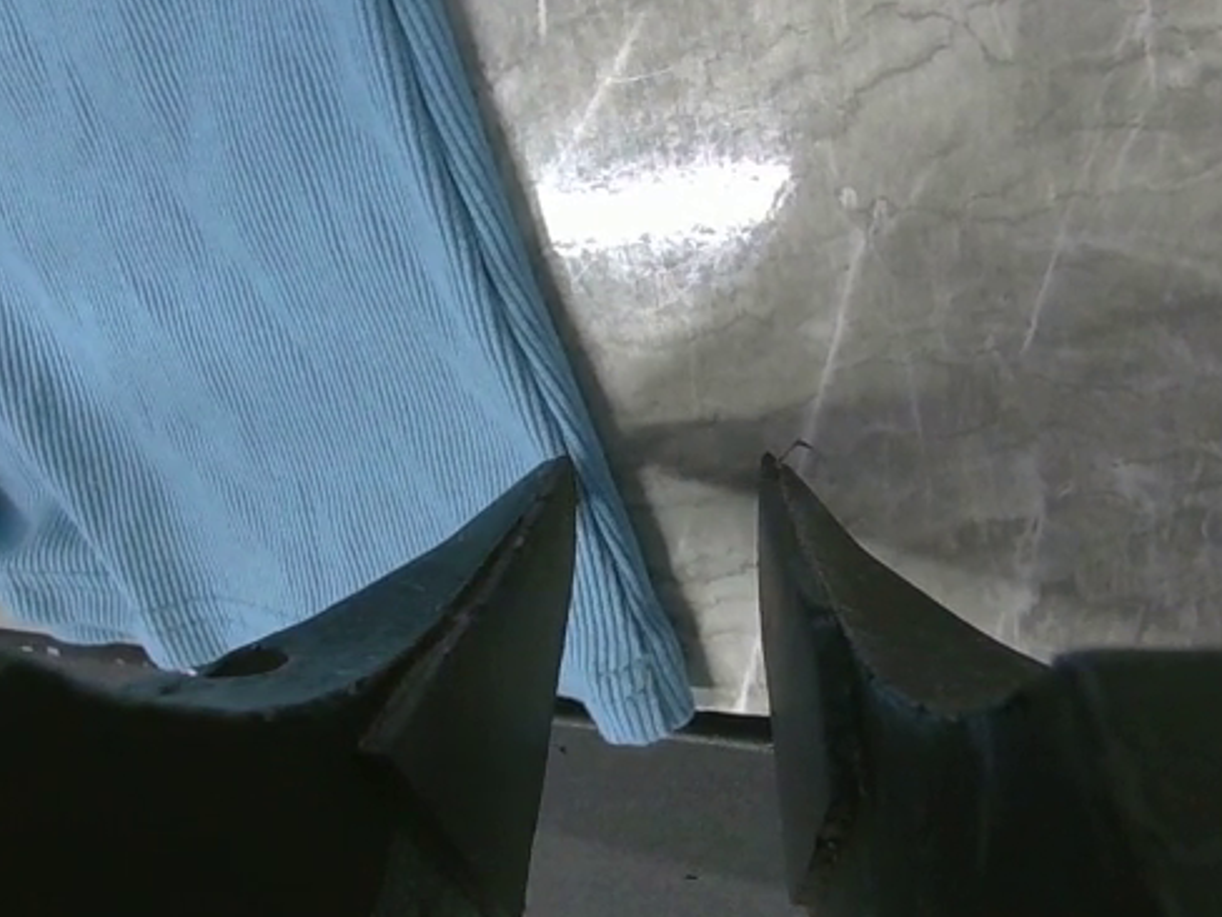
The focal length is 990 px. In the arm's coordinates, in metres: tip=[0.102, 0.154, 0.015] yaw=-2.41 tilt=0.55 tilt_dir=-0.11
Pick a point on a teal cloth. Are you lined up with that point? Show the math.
Teal cloth: at (219, 347)
Spot straight below the gripper: (685, 460)
Error right in the image ≈ -0.092 m
Error up in the image ≈ 0.006 m
Image right, in the arm's axes = (cos(yaw), sin(yaw)) = (cos(-2.41), sin(-2.41)) = (-0.744, -0.668)
Image up, in the arm's axes = (-sin(yaw), cos(yaw)) = (0.668, -0.744)
Move = error right * image right + error up * image up = -0.092 * (-0.744, -0.668) + 0.006 * (0.668, -0.744) = (0.072, 0.057) m
New position = tip + move = (0.102, 0.154) + (0.072, 0.057) = (0.174, 0.211) m
Distance to move = sqrt(0.072^2 + 0.057^2) = 0.092 m
Lined up (within 0.02 m)? 0.092 >= 0.02, so no
